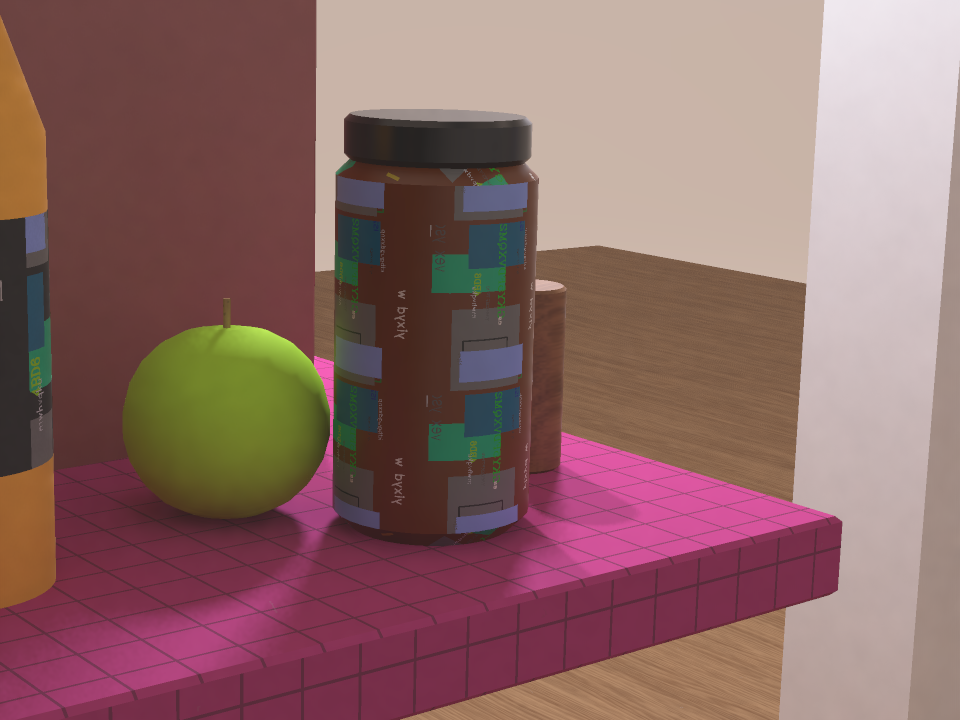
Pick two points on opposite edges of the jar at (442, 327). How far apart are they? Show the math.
Real size ≈ 6.6 cm
Endpoints: (334, 326), (533, 328)
Size in the image = sqrt((533 - 334)^2 + (328 - 326)^2) = 199 px
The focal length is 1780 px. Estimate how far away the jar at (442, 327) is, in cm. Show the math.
Distance from the camera = focal length * real size / size in the image = 1780 * 6.6 / 199 = 59.0 cm
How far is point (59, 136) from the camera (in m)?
0.65
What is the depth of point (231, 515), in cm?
60.8
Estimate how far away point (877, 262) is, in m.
2.00
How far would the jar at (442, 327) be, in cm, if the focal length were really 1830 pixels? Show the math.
Distance from the camera = focal length * real size / size in the image = 1830 * 6.6 / 199 = 60.7 cm
